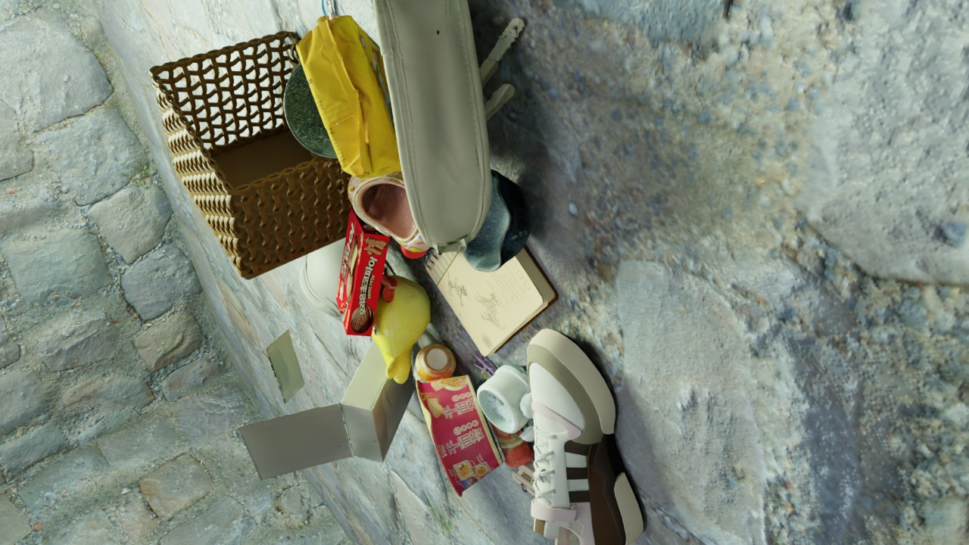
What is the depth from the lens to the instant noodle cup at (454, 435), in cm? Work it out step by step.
Edges: (417, 381), (462, 494)
Physical span parallel to the image plane ~ 17.6 cm
Apparent span = sqrt((462 - 417)**2 + (494 - 381)**2) = 122 px
Focal length ~ 690 px
Distance = focal length * physical span / apparent span = 690 * 17.6 / 122 = 99.5 cm
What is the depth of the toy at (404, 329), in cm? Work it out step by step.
Edges: (409, 280), (390, 379)
Physical span parallel to the image plane ~ 15.6 cm
Apparent span = sqrt((409 - 390)**2 + (379 - 280)**2) = 101 px
Distance = focal length * physical span / apparent span = 690 * 15.6 / 101 = 106.6 cm
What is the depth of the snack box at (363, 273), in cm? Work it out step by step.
Edges: (369, 229), (351, 335)
Physical span parallel to the image plane ~ 15.8 cm
Apparent span = sqrt((369 - 351)**2 + (335 - 229)**2) = 108 px
Distance = focal length * physical span / apparent span = 690 * 15.8 / 108 = 100.9 cm
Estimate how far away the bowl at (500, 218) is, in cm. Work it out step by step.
Edges: (515, 182), (484, 272)
Physical span parallel to the image plane ~ 10.0 cm
Apparent span = sqrt((515 - 484)**2 + (272 - 182)**2) = 95 px
Distance = focal length * physical span / apparent span = 690 * 10.0 / 95 = 72.6 cm
